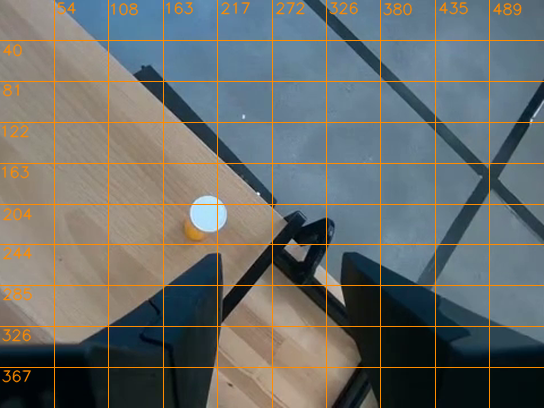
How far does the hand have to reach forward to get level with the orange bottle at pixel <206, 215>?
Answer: approx. 14.4 cm
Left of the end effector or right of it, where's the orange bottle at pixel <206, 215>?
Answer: left
